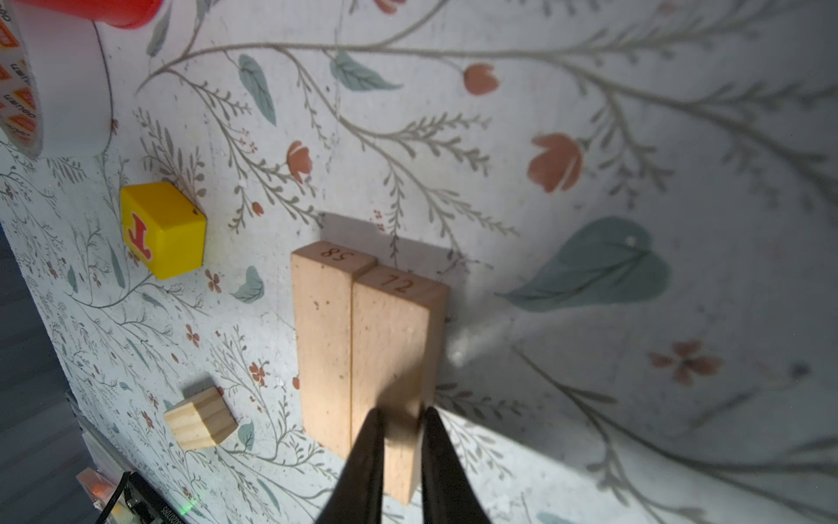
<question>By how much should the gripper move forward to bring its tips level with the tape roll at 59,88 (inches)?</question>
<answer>about 3.3 inches</answer>
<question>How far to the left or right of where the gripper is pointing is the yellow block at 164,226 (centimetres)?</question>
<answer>left: 9.6 centimetres</answer>
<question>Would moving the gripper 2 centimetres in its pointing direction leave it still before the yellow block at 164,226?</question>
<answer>yes</answer>
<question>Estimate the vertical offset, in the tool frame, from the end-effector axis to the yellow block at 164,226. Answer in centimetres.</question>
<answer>up: 4.3 centimetres</answer>
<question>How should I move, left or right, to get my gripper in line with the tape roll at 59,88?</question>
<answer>left</answer>
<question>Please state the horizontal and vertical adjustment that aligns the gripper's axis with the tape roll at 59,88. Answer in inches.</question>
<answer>left: 5.8 inches; up: 3.6 inches</answer>
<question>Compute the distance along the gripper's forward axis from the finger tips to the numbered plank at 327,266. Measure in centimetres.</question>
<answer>about 1.6 centimetres</answer>
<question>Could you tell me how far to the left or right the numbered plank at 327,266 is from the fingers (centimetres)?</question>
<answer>left: 2.2 centimetres</answer>
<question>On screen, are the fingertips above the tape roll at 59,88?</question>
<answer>no</answer>
